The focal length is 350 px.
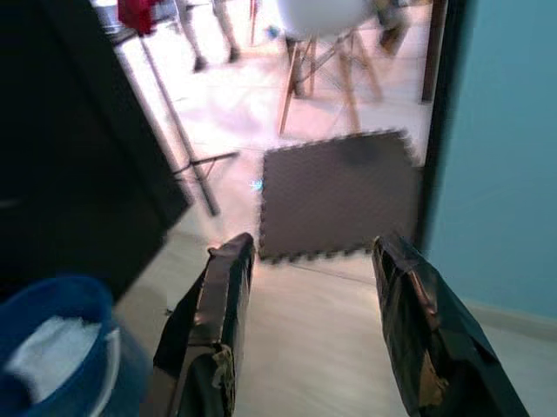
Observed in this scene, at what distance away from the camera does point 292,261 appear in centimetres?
94.0

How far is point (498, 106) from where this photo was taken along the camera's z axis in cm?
44.8

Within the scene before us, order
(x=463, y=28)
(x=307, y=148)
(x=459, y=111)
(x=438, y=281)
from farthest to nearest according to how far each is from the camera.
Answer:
(x=307, y=148)
(x=459, y=111)
(x=463, y=28)
(x=438, y=281)

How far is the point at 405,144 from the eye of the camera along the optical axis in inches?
45.22

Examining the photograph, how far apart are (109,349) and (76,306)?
21.4 centimetres

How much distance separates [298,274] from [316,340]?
0.177m

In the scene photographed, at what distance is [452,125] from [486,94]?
0.061 metres

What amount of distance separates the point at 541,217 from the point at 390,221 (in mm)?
435

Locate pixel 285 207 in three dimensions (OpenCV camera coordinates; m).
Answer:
(0.021, 0.010, 1.067)

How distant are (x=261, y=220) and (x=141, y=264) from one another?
0.359 m

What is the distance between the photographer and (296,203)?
1.069 metres

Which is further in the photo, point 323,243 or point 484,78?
point 323,243

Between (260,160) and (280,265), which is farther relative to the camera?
(260,160)

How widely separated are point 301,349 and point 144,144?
64.6 centimetres

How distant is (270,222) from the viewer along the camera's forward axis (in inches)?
40.81

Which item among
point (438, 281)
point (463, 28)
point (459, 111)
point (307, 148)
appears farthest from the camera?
point (307, 148)

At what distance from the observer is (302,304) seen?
84.6 cm

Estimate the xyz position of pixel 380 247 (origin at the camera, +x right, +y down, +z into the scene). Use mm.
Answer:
(30, 13, 103)

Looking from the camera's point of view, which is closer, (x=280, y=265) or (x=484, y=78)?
(x=484, y=78)

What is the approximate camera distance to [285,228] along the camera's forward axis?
1.009m

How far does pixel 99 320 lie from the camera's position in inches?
30.46

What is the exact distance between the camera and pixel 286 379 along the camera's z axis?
748 mm

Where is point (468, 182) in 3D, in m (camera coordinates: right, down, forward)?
(0.292, -0.032, 0.543)
